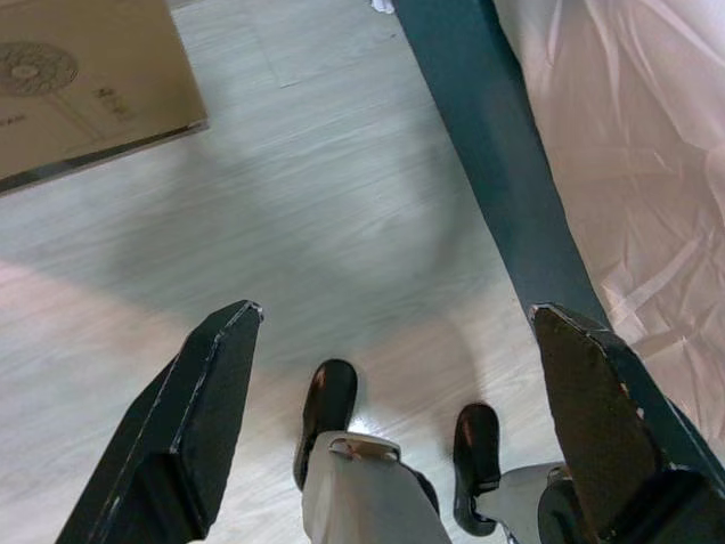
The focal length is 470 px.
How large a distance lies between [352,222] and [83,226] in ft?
1.25

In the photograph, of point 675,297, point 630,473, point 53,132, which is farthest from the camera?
point 53,132

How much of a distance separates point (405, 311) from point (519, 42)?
1.270ft

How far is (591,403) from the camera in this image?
0.08 m

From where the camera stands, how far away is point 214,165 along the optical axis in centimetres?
69.4

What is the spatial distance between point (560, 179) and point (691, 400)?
25.7cm

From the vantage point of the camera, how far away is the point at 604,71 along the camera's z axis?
16.74 inches

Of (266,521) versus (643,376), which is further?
(266,521)

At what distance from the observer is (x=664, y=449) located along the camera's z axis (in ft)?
0.22

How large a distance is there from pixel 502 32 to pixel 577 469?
0.55 m

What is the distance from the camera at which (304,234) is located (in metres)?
0.70

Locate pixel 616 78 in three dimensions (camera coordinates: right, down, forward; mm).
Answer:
(230, -176, 418)

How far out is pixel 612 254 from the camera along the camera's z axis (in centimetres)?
48.1

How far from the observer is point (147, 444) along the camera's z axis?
6.7 centimetres

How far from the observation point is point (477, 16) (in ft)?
1.84

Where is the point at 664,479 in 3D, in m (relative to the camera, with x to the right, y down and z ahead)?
(0.043, 0.029, 0.066)

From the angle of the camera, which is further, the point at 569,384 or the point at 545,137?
the point at 545,137

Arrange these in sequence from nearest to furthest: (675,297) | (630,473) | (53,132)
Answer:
(630,473), (675,297), (53,132)

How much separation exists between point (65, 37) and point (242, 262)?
339mm

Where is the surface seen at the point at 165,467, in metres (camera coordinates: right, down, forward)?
(-0.028, 0.028, 0.067)

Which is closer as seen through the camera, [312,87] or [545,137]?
[545,137]

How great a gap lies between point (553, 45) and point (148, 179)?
554 millimetres

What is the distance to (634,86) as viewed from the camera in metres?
0.41
